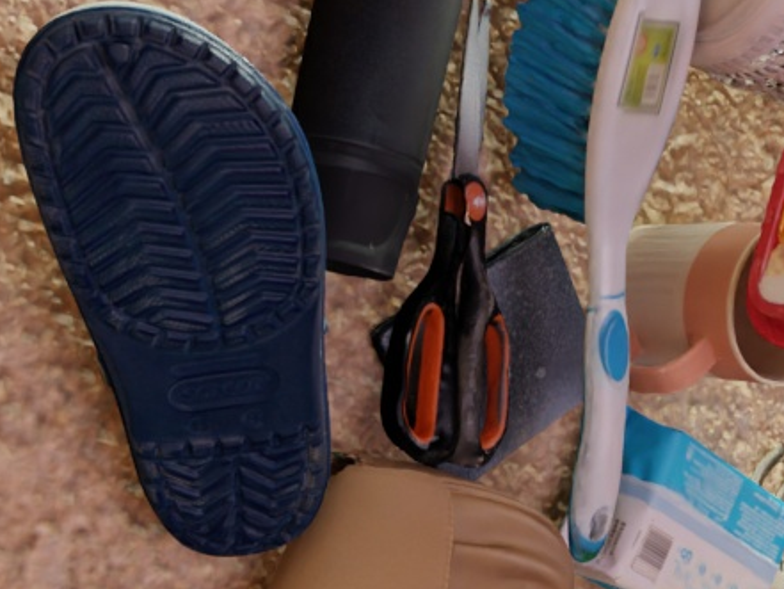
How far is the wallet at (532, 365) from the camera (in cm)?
82.5
